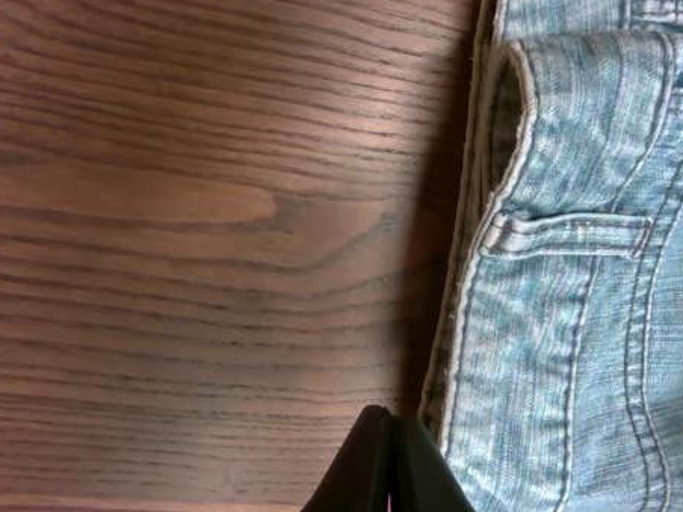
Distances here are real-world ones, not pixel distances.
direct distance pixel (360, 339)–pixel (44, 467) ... 12.1 cm
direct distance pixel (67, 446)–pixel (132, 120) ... 11.7 cm
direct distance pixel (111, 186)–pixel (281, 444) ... 10.9 cm
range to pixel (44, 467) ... 18.4 cm
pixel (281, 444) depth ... 18.8 cm
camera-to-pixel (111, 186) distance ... 16.0 cm
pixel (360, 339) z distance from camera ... 17.9 cm
